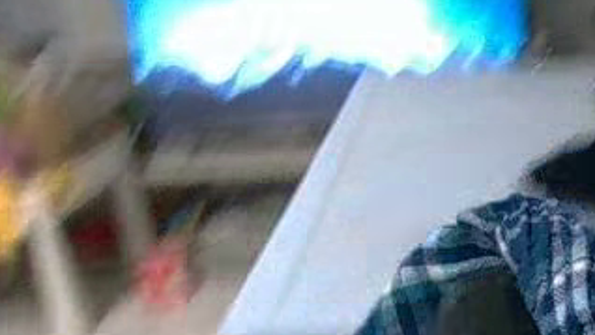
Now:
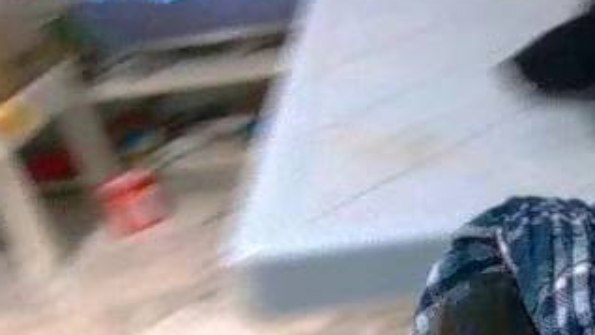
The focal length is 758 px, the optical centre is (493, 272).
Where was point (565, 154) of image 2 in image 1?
hidden
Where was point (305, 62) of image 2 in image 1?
[334, 157]
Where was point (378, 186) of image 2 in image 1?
[381, 280]
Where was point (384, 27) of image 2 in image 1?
[415, 130]
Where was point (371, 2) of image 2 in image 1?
[406, 107]
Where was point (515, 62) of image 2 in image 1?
[530, 173]
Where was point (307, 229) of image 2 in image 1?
[304, 316]
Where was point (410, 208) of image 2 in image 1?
hidden
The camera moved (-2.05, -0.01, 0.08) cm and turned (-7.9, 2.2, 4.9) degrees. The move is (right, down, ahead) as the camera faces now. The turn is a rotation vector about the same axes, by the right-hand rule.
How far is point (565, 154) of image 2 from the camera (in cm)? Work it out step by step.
Match in image 1: hidden, so can't triangulate
Estimated depth ≈ 50.0 cm
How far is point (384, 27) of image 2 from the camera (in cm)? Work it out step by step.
Match in image 1: (415, 130)
Lens distortion: small
Corrected for the turn = (415, 130) rotated by (7.9, -2.2, -4.9) degrees = (365, 26)
Disparity in x = 365 - 384 = -19 px
Pixels from centre = 365 - 493 = -128 px
Depth = (focal length * move right - pixels from centre * move ahead) / disparity = (758 * (-2.05) - (-128) * 0.08) / (-19) = (-1553.9 - (-10.24)) / (-19) = -1543.66 / (-19) = 81.2 cm
